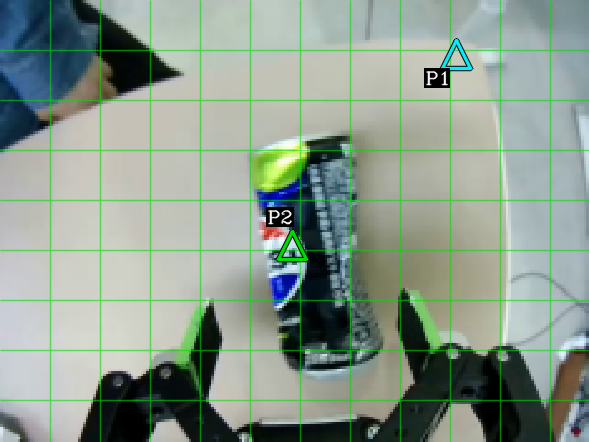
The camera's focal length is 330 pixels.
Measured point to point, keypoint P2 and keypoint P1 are 15 centimeters apart.
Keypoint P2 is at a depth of 15 centimeters.
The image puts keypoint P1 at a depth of 17 centimeters.
